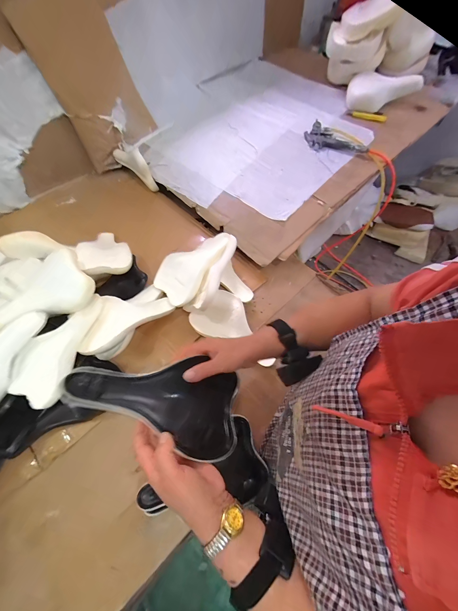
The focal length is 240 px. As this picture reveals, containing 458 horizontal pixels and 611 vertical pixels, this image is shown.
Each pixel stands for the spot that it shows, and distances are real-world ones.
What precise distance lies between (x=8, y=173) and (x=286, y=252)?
3.214 feet

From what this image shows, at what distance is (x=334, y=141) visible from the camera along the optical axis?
0.820 meters

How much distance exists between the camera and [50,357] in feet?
1.523

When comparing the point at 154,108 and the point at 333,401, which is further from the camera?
the point at 154,108

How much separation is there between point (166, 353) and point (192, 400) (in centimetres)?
31.7

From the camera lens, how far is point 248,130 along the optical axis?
1.065 metres

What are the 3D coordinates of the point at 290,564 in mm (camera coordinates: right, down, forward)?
(65, 275, 253)

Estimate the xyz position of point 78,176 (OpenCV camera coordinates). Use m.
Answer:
(-0.608, -0.523, 0.963)

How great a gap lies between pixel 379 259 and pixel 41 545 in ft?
6.126

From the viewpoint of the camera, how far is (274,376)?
58.2 cm

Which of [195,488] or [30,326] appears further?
[30,326]

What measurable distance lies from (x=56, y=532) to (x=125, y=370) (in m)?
0.312

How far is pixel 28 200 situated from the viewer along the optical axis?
0.896m

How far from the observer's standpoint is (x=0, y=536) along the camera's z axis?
0.449 m

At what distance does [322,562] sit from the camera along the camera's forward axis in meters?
0.220

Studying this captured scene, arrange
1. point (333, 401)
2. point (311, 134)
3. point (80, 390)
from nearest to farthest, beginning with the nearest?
point (333, 401) < point (80, 390) < point (311, 134)

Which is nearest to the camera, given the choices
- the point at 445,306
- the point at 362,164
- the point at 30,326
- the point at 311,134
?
the point at 445,306

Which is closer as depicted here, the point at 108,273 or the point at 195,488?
the point at 195,488

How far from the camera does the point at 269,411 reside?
0.566 m

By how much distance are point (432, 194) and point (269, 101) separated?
1.125 meters

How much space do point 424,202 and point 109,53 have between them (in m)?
1.740

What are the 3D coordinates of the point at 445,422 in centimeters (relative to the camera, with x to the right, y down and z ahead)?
(15.3, 8.3, 16.9)

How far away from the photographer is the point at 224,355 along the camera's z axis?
357mm
